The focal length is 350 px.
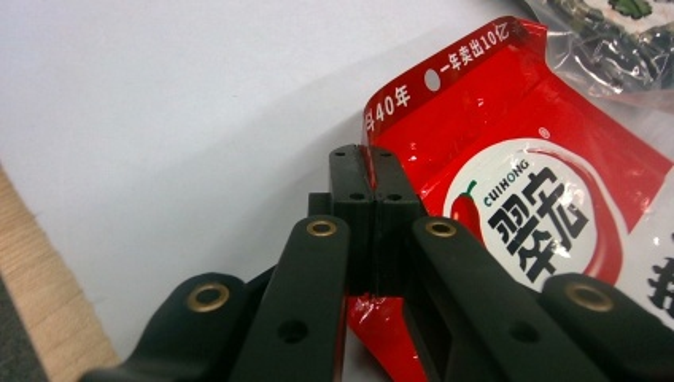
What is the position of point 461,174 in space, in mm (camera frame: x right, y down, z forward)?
(47, -6, 129)

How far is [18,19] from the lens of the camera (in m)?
0.136

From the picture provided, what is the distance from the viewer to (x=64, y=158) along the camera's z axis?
0.111m

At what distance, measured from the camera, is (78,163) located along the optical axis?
0.363ft

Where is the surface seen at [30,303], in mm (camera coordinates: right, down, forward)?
(-82, 30, 92)

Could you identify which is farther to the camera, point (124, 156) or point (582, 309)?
point (124, 156)

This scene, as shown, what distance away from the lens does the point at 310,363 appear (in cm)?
4.7

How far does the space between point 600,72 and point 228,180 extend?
6.69 inches

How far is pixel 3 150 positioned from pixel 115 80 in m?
0.041

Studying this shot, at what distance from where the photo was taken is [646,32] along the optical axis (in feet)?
0.564

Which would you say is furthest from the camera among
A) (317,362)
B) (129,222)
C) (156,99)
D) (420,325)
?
(156,99)

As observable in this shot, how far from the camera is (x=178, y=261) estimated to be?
0.329ft

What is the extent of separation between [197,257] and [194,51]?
88 mm

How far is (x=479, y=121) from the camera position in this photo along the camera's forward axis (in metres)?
0.142

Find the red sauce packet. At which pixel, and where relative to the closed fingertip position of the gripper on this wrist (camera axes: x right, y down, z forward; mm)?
(509,191), offset (59, 5, 20)

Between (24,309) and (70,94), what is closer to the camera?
(24,309)

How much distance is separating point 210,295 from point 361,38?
13.9 centimetres

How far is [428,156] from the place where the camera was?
13.1 centimetres
